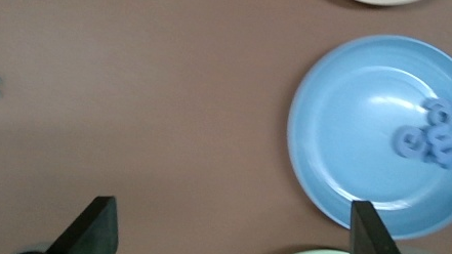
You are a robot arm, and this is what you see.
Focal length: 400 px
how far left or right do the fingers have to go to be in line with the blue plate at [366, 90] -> For the blue plate: 0.120 metres right.
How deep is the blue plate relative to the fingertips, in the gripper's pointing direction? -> About 0.248 metres along the axis.
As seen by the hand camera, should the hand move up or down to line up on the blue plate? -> Needs to go up.
